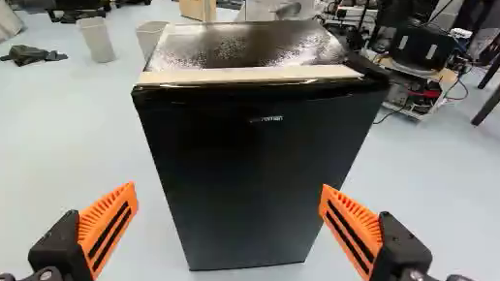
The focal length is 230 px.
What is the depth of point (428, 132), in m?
1.585
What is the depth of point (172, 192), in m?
0.587
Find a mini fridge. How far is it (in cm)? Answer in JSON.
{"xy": [257, 111], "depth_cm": 43.9}
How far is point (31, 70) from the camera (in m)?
2.389
